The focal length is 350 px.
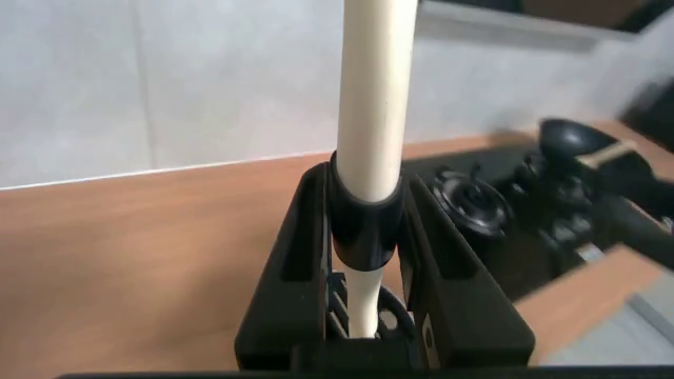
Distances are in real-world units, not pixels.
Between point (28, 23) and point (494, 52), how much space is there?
1.00 metres

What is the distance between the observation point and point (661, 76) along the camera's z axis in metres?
1.34

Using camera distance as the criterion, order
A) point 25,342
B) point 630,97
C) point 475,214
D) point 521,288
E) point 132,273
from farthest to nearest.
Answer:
point 630,97, point 475,214, point 521,288, point 132,273, point 25,342

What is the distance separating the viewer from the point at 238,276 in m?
0.55

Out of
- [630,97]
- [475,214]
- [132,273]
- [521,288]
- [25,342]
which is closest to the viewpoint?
[25,342]

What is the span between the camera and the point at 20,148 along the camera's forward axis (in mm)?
542

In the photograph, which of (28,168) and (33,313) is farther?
(28,168)

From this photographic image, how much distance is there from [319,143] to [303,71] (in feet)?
0.70

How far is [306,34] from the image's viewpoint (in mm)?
650

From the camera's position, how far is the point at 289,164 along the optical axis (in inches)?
31.78

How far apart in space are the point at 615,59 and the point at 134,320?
165.6cm

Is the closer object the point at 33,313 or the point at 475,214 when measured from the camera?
the point at 33,313

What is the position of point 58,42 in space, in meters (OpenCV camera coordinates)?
(-0.392, -0.208, 0.471)

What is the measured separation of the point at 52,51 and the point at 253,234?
0.40 metres

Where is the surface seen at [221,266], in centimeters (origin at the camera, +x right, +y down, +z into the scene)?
(-18.9, 12.2, 55.1)

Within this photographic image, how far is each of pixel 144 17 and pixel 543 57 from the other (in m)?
1.10

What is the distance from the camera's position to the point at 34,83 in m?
0.49

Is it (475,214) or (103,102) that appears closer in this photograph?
(103,102)

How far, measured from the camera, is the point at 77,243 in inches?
20.05

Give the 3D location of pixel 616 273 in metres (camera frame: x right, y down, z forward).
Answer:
(0.608, 0.179, 0.736)

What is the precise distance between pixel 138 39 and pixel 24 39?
0.445ft

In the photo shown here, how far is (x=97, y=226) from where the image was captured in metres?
0.54

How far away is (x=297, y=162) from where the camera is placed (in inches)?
32.44
